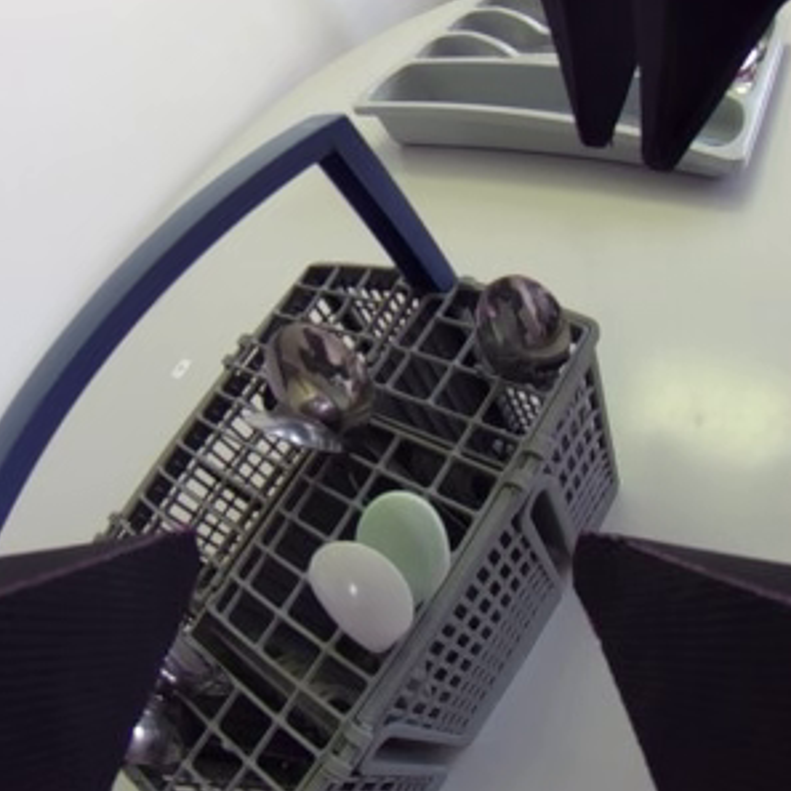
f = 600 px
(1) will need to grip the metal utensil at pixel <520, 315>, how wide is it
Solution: 1.2 inches.
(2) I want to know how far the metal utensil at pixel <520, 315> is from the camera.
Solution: 7.7 inches.
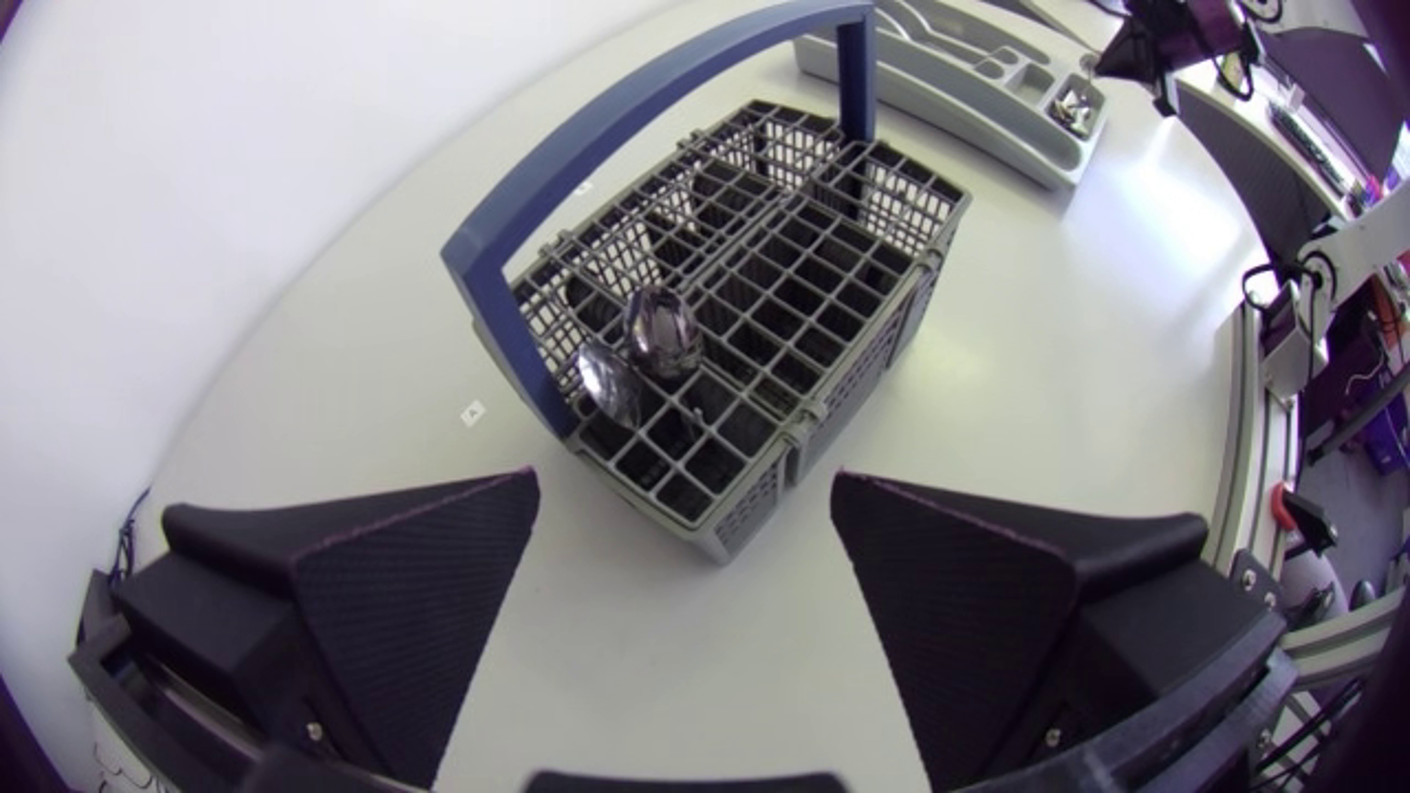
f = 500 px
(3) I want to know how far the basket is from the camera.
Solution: 8.7 inches.
